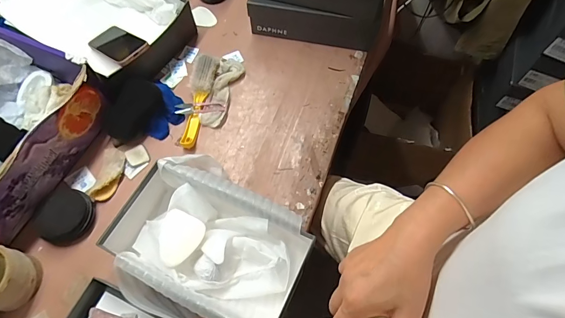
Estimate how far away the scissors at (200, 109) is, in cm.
73.6
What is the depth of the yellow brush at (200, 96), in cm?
74.4
